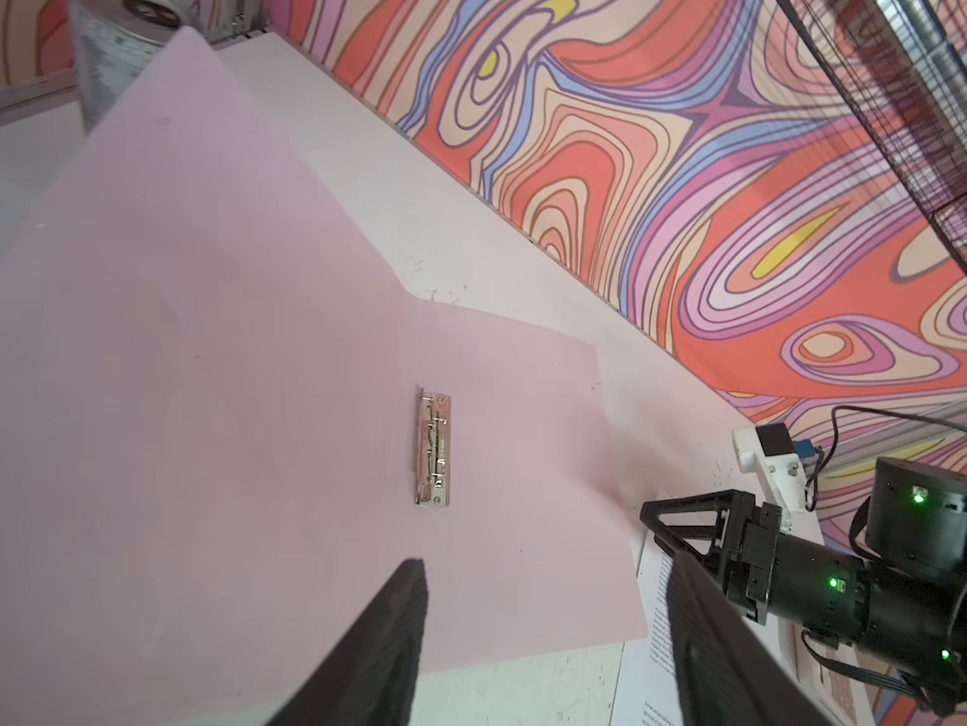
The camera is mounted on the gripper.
Prompt: After img = np.fliplr(img), which side of the can at <125, 15> is the metal clip at <435, 403> on, left or right?
Response: left

Prompt: If a cover slid in from the right edge of the image, would the metal clip at <435, 403> be hidden after or before the can at <125, 15>?
Response: before

Prompt: A helper must lay a rope straight from the camera to one object. Which requires the longest rope, the can at <125, 15> or the metal clip at <435, 403>?
Response: the metal clip

